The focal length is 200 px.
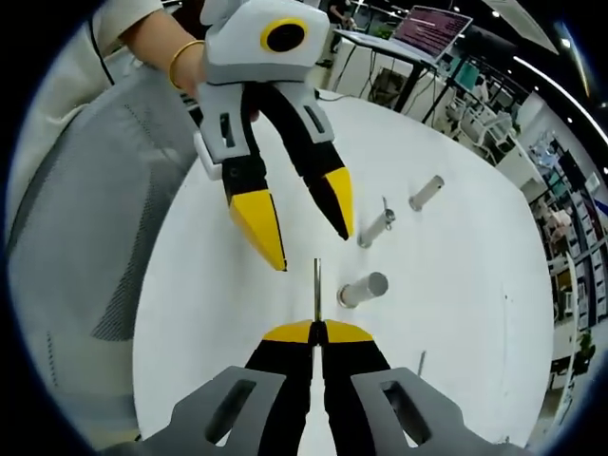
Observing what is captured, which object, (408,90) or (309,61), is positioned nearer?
(309,61)

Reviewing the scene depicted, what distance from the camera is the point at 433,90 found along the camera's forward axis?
1.29m

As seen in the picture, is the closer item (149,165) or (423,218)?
(149,165)

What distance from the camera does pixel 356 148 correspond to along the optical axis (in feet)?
1.03

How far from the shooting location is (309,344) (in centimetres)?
8.0

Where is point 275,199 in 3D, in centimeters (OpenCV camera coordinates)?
(-4.7, -4.0, 23.5)

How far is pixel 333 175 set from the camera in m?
0.13

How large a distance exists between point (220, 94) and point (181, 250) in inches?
6.35

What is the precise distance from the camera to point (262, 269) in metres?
0.19

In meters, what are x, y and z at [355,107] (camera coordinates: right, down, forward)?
(0.096, -0.287, 0.394)

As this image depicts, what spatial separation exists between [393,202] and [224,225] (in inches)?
8.93

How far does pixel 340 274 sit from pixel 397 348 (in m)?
0.11

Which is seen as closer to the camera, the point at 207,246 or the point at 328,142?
the point at 328,142

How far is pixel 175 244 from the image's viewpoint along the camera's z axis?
18.3 centimetres

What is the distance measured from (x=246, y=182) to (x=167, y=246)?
0.16 metres

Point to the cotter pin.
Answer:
(315,288)

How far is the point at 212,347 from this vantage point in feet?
0.49

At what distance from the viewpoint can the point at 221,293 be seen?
0.17 metres
